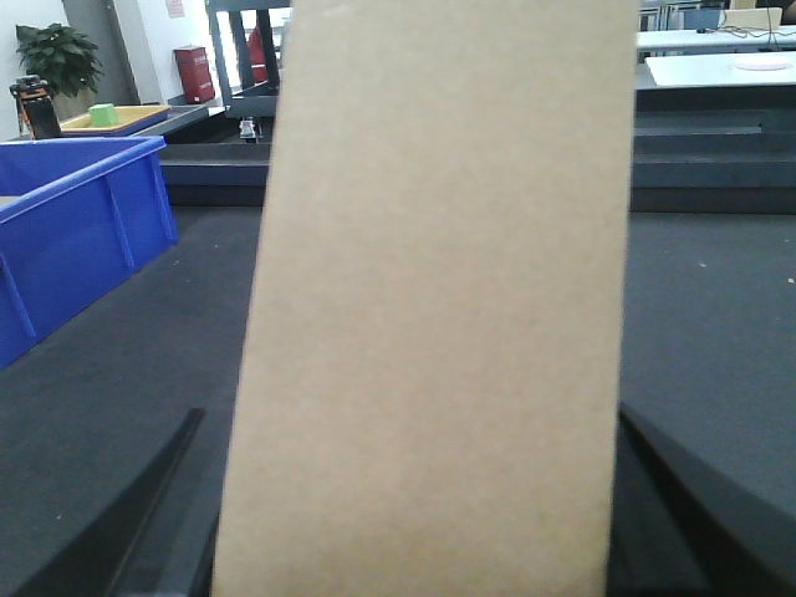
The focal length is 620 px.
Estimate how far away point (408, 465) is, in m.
0.08
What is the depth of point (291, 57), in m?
0.09
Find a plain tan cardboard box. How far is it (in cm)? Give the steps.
Location: (437, 311)
Edge pixels: (252, 288), (622, 309)
Apparent span = √((622 − 252)² + (309 − 288)²) = 371 px
Physical span ≈ 5.1 cm
Depth = focal length × physical span ÷ apparent span = 620 × 5.1 ÷ 371 = 8.5 cm
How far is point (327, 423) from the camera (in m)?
0.08
